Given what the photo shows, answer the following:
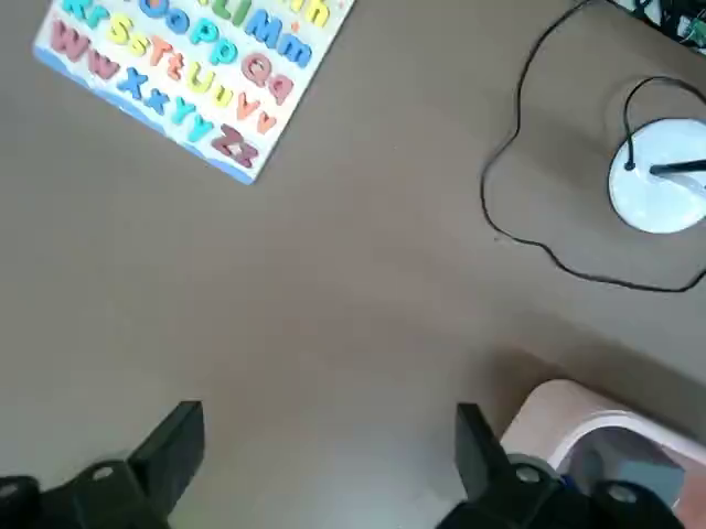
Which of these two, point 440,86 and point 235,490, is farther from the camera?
point 235,490

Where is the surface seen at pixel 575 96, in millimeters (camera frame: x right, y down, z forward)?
(266, -211, 513)

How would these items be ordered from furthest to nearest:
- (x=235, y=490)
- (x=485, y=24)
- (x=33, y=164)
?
(x=235, y=490) > (x=33, y=164) > (x=485, y=24)

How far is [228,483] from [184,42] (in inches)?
23.74

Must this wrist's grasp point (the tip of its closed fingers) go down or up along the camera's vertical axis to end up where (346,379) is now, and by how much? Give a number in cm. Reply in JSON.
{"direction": "down", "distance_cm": 10.0}

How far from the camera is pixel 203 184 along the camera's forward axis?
21.36 inches

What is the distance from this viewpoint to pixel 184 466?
0.12 metres

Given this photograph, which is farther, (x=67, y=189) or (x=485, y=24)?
(x=67, y=189)

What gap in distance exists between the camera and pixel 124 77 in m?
0.52

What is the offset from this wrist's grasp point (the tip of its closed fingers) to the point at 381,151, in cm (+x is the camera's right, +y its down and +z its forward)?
(4.1, -19.8, 37.4)

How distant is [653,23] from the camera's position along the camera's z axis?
493mm

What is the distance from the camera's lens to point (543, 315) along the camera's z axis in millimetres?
568

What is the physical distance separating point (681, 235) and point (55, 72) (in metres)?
0.81

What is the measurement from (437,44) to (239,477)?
64.6 centimetres

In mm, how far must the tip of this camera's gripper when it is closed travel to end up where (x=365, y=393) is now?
457

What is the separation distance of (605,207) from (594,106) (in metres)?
0.12

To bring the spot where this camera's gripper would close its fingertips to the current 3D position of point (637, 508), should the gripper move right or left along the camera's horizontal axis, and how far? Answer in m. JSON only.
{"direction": "right", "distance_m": 0.064}

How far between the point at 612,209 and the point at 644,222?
0.129ft

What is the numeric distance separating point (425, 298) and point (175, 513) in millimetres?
500

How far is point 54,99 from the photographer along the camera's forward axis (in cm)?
52.5

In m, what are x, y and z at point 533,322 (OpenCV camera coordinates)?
(0.239, 0.069, 0.570)

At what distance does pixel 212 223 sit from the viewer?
552mm

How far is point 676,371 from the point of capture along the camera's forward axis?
22.83 inches

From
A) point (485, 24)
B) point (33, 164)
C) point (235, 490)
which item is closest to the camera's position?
point (485, 24)

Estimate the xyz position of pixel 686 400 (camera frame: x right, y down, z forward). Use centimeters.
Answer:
(46.0, 18.0, 58.8)

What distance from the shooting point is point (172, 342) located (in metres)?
0.59

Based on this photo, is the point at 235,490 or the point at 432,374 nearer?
the point at 432,374
